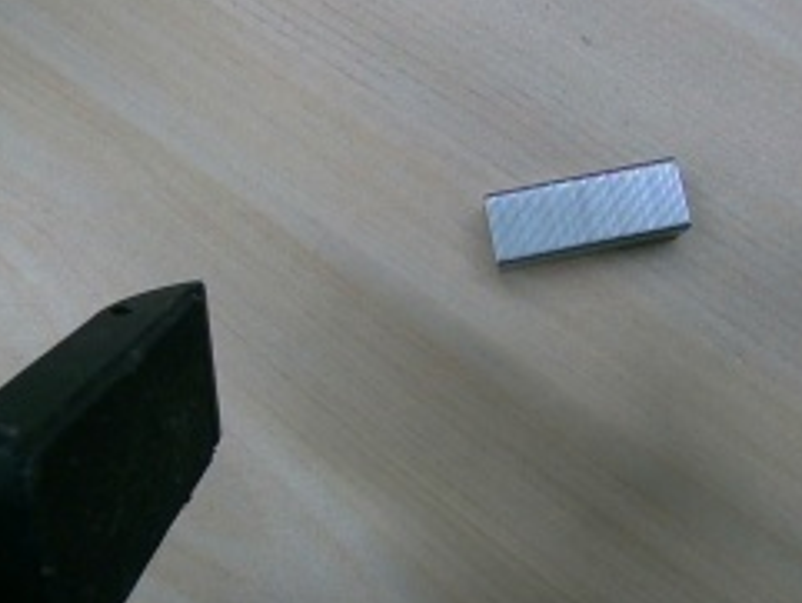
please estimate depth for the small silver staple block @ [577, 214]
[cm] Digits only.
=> 12.4
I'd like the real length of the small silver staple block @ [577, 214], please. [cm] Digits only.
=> 3.3
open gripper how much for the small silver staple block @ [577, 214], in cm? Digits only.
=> 1.3
